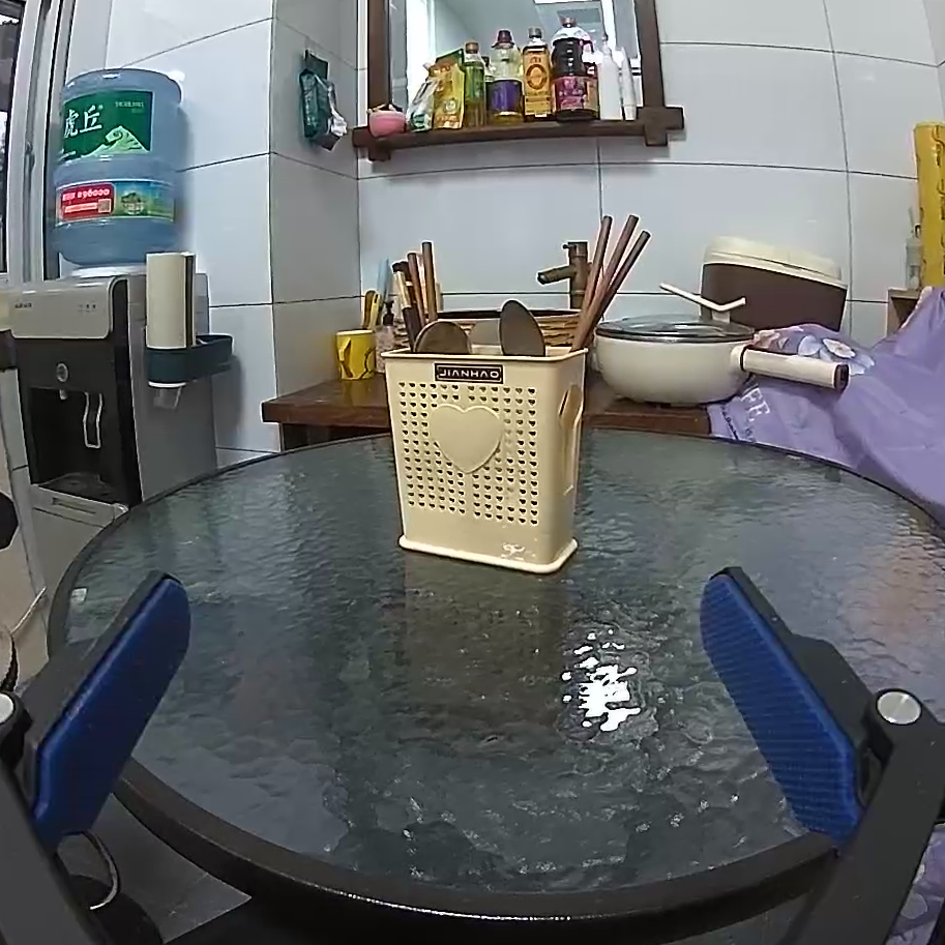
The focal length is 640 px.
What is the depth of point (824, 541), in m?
0.45
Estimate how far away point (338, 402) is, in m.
1.17
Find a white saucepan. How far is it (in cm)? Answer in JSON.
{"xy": [676, 361], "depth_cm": 95.7}
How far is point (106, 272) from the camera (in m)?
1.06
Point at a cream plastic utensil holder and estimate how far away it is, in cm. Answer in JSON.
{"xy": [485, 432], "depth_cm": 44.6}
